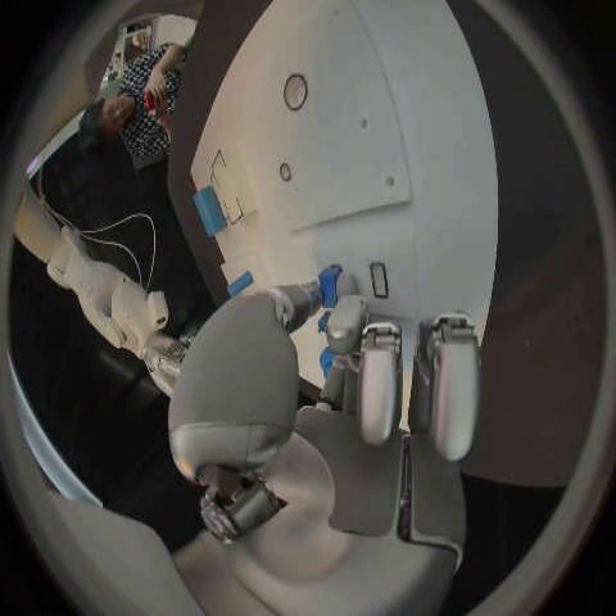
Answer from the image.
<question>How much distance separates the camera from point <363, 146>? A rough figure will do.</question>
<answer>around 8 centimeters</answer>
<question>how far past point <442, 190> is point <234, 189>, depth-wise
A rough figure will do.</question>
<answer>around 9 centimeters</answer>
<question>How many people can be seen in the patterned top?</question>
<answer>One</answer>
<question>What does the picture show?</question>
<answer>A fisheye view shows a grey robot hand over a pale table with blue objects and outlined shapes on it, with another robot arm and a person off to the left.</answer>
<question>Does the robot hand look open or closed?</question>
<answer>Partly closed, with curled fingers</answer>
